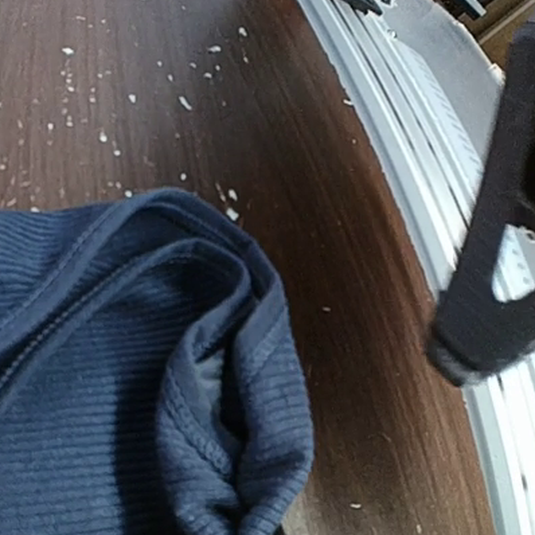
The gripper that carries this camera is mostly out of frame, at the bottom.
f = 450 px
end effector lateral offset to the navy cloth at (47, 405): 1.5 inches to the left
